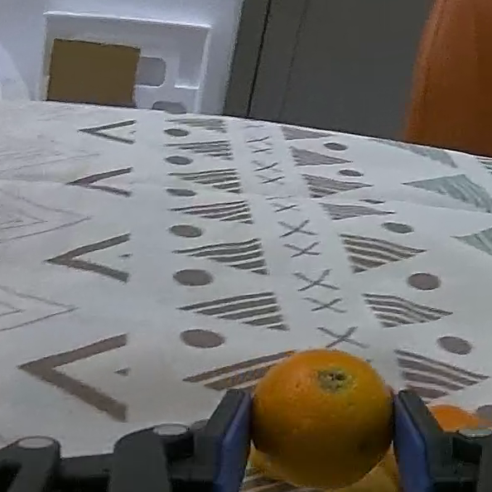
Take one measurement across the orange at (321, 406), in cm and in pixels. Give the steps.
Actual size: about 3.3 cm
Edge pixels: (321, 349), (321, 488)
Apparent size = 488 - 349 = 139 px
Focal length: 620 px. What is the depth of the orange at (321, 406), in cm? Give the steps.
Depth = focal length * actual size / apparent size = 620 * 3.3 / 139 = 14.7 cm
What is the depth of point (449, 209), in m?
0.426
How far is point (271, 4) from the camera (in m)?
1.556
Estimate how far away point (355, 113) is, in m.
1.760
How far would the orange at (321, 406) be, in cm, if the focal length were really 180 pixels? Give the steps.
Depth = focal length * actual size / apparent size = 180 * 3.3 / 139 = 4.3 cm
